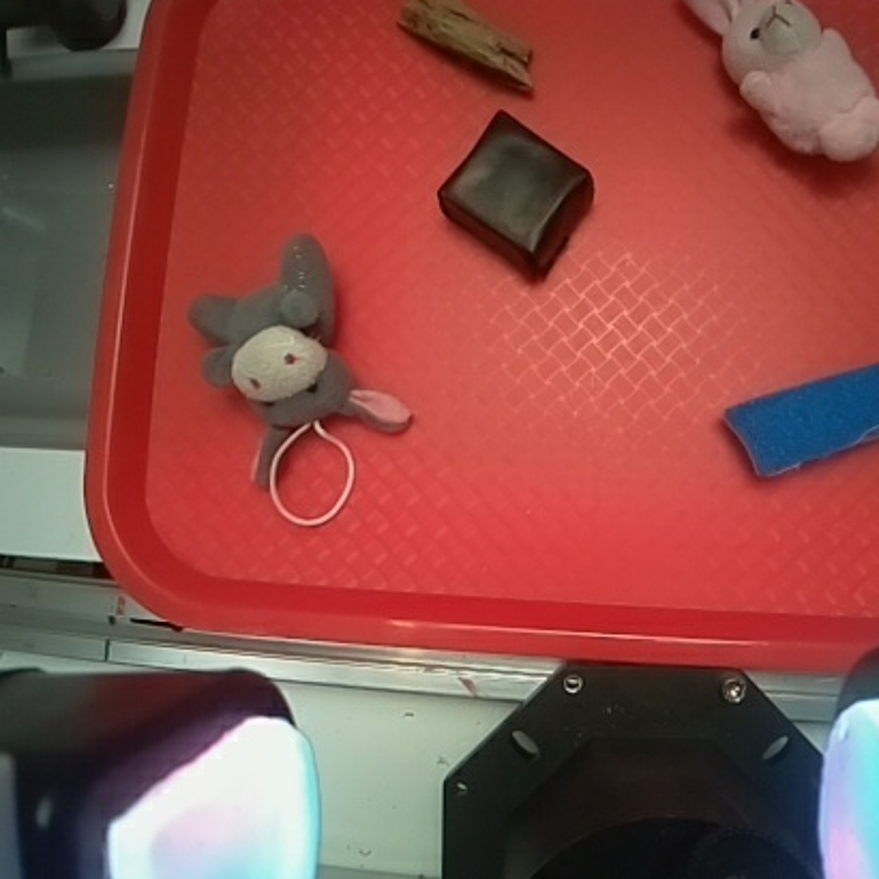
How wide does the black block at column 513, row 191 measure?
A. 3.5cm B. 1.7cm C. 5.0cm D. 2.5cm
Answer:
C
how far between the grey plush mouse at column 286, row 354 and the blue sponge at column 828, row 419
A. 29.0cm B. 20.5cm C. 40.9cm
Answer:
B
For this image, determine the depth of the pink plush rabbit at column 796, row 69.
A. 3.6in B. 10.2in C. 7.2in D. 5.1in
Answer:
B
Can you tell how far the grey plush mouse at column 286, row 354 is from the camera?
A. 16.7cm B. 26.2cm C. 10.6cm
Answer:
B
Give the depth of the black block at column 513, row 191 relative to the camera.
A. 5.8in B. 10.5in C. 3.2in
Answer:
B
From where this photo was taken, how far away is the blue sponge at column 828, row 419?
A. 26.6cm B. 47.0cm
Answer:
A
